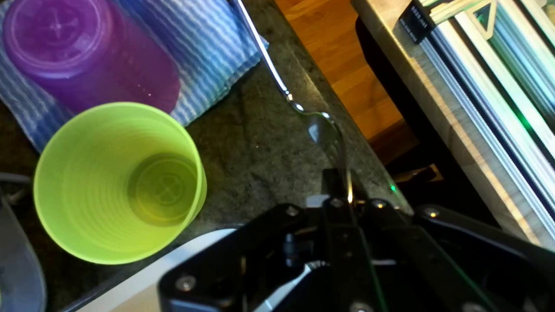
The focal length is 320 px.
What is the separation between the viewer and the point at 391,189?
248 millimetres

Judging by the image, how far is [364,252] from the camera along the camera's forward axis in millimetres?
92

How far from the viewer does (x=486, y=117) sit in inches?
13.18

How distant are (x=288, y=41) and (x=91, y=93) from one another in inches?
6.11

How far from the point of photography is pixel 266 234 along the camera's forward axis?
0.348ft

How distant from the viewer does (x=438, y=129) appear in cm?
37.7

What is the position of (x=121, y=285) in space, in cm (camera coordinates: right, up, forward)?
(-11.4, -9.2, 22.8)

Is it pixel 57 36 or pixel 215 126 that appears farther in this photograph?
pixel 215 126

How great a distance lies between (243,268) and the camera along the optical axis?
9.5 centimetres

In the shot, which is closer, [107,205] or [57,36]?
[57,36]

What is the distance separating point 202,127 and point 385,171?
0.15 m

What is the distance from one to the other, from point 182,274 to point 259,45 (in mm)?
191

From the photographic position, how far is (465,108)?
0.35m

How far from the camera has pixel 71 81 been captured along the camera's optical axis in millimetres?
161

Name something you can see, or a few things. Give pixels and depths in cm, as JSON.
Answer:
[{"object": "silver fork", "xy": [272, 71], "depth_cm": 25.1}]

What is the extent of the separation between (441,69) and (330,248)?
33.5 cm

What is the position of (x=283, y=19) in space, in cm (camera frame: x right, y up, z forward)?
(0.3, 11.7, 27.0)

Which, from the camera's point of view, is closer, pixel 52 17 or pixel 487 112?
pixel 52 17
